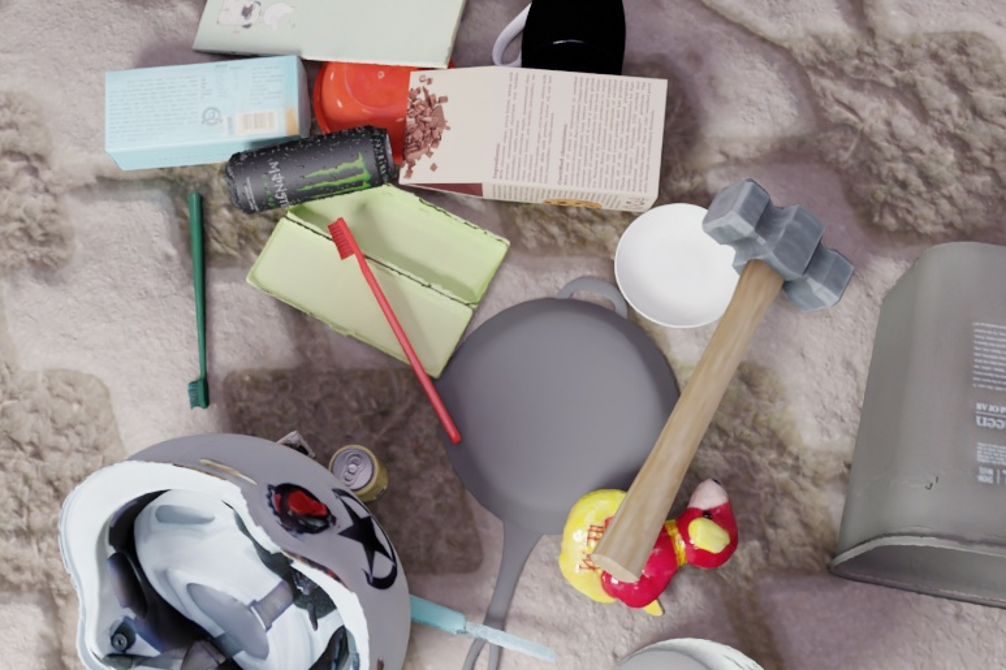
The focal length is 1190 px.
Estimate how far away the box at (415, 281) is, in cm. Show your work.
Edges: (280, 218), (473, 316)
Actual size ≈ 18.2 cm
Size in the image = sqrt((473 - 280)^2 + (316 - 218)^2) = 216 px
Depth = focal length * actual size / size in the image = 1190 * 18.2 / 216 = 100.3 cm
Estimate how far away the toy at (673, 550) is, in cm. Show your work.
Edges: (560, 547), (737, 547)
Actual size ≈ 13.5 cm
Size in the image = 737 - 560 = 177 px
Depth = focal length * actual size / size in the image = 1190 * 13.5 / 177 = 90.8 cm
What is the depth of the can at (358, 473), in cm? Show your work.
Edges: (338, 448), (382, 493)
Actual size ≈ 4.9 cm
Size in the image = sqrt((382 - 338)^2 + (493 - 448)^2) = 63 px
Depth = focal length * actual size / size in the image = 1190 * 4.9 / 63 = 92.6 cm
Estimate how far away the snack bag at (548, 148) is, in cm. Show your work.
Edges: (404, 124), (662, 146)
Actual size ≈ 21.2 cm
Size in the image = sqrt((662 - 404)^2 + (146 - 124)^2) = 259 px
Depth = focal length * actual size / size in the image = 1190 * 21.2 / 259 = 97.4 cm
